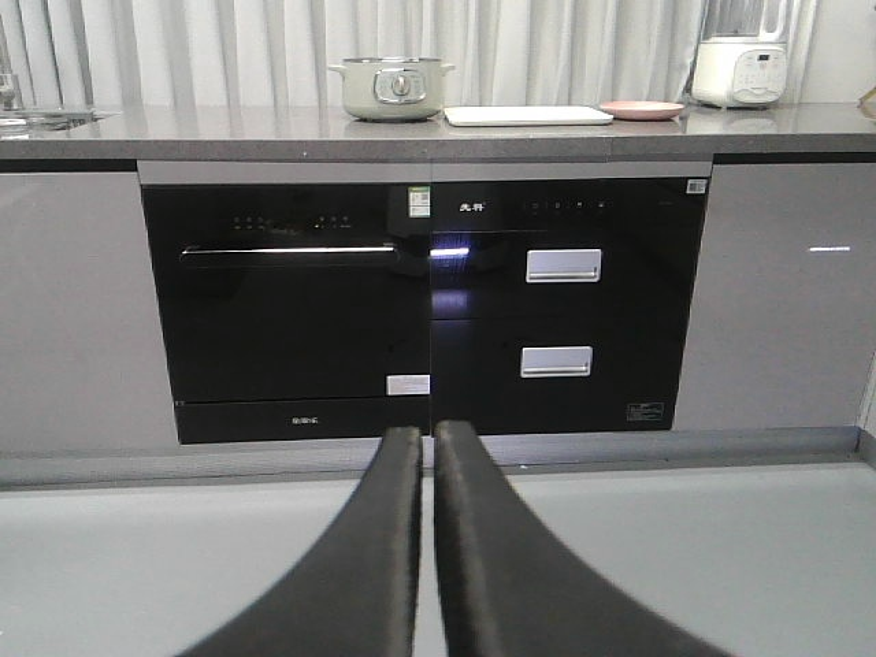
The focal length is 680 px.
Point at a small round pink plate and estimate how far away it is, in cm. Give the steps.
Location: (634, 110)
Edges: (601, 110), (680, 110)
Size in pixels = 680 - 601 = 79 px
Actual size ≈ 17.9 cm
Depth = focal length * actual size / size in pixels = 680 * 17.9 / 79 = 154.1 cm
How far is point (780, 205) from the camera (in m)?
1.457
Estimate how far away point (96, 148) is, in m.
1.342
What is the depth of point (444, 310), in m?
1.513
